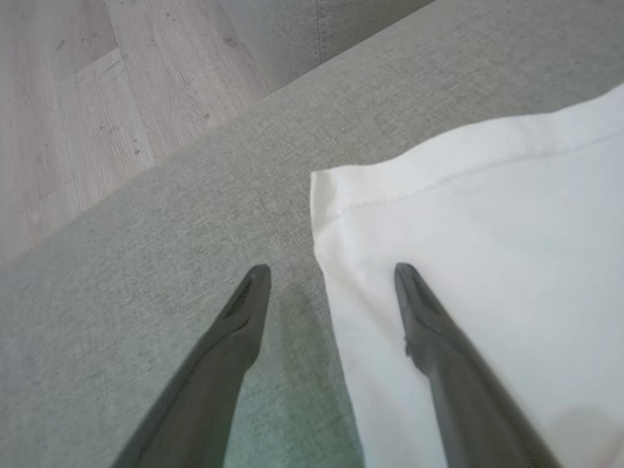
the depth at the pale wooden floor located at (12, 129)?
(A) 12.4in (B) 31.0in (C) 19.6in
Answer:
B
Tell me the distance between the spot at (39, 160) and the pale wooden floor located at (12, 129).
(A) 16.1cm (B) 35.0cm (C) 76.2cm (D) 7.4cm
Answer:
A
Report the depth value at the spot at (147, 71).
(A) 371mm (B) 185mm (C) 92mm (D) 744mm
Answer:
D
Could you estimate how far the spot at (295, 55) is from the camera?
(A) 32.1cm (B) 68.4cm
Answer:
A
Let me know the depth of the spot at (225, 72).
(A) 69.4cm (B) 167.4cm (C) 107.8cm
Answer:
A
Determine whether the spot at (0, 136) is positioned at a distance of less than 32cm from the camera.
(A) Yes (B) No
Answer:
B
